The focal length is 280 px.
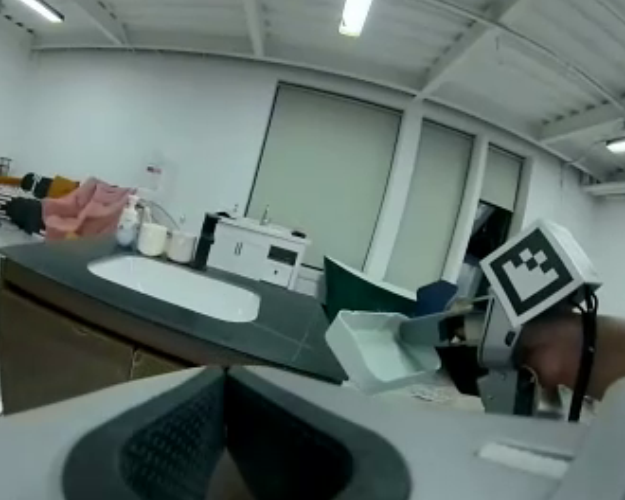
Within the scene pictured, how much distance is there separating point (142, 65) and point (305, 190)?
2792mm

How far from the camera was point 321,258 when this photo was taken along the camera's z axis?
3.645 meters

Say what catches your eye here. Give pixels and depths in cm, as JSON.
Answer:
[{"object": "basin", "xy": [383, 347], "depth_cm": 31.6}]

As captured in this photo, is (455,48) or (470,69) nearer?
(455,48)

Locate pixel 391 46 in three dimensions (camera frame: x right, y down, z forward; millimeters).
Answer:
(940, -2081, 2690)

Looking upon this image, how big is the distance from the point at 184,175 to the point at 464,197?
11.729ft

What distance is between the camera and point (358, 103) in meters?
3.484

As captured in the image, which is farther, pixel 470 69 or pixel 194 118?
pixel 194 118

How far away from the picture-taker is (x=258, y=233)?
286.9cm

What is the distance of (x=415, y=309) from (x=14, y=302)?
278.3 centimetres

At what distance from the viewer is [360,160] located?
3567 mm

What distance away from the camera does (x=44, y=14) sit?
5.074ft

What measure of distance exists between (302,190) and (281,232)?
827mm

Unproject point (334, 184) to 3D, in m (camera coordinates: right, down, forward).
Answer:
(0.283, -0.799, 3.558)

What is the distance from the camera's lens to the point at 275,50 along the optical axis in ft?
9.734

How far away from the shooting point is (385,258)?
3617 mm

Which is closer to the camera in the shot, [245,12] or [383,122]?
[245,12]

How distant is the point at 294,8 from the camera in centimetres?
226.4
